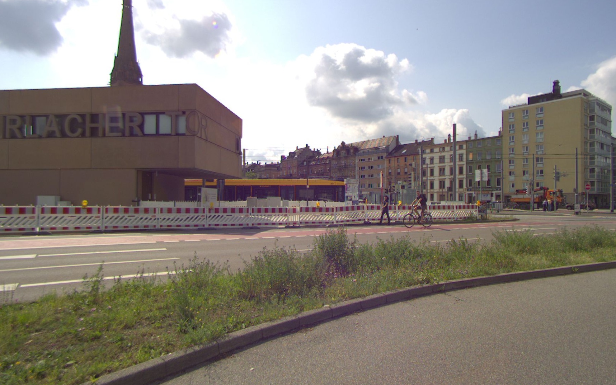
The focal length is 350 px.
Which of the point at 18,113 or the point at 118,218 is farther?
the point at 18,113

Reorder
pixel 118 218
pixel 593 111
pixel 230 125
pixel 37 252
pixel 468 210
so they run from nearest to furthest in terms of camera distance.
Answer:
1. pixel 37 252
2. pixel 118 218
3. pixel 468 210
4. pixel 230 125
5. pixel 593 111

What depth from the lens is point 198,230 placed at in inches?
556

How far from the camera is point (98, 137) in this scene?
20.6 metres

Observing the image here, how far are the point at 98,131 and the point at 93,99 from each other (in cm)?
188

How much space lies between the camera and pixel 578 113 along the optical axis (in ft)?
246

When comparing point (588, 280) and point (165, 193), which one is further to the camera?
point (165, 193)

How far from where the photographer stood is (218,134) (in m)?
24.0

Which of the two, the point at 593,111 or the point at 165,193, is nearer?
the point at 165,193

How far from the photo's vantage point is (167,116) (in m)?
20.5

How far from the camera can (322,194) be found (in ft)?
112

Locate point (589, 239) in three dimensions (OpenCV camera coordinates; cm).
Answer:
(875, 141, 1106)

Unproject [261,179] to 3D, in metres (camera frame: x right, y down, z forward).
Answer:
(-4.36, -1.14, 32.69)

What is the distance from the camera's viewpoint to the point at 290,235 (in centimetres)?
1287

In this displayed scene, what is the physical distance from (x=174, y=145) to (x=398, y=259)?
16.6 metres

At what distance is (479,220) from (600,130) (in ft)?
270

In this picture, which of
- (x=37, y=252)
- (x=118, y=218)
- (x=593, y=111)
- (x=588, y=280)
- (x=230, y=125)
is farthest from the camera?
(x=593, y=111)

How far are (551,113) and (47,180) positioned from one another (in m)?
90.6

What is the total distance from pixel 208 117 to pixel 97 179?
292 inches

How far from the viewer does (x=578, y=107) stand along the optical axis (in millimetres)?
75135

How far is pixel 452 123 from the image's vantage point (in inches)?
1098

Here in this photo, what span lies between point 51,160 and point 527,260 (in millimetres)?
24179

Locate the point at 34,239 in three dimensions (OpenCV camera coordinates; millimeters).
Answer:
(-8040, 1326, 10297)
